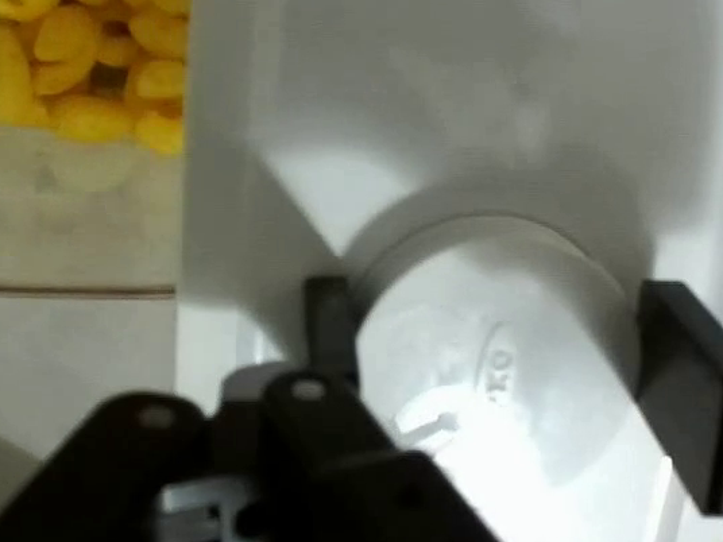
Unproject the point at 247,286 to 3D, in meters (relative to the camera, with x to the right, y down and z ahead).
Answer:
(-0.020, 0.003, 0.168)

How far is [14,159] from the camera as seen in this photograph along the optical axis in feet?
1.321

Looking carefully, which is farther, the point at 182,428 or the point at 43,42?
the point at 43,42

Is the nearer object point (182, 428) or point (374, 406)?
point (182, 428)

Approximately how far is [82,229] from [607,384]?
0.981 feet

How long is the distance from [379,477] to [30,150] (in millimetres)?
339

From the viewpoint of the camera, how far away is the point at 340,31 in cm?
15.7

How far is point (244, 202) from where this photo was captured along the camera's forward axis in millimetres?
164

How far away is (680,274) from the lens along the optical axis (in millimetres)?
182

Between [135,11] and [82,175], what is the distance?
3.33 inches

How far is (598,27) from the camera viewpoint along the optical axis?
0.537 feet

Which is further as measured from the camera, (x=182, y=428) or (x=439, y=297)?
(x=439, y=297)

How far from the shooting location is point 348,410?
4.74 inches

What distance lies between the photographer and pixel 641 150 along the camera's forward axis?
173 mm

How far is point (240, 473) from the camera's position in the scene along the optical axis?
11.6 cm

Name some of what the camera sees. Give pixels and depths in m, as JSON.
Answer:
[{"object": "container", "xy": [41, 216], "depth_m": 0.414}]

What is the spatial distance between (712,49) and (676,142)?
1.7 centimetres

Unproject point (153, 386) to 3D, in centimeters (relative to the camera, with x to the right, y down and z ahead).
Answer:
(-9.6, 5.3, 45.4)
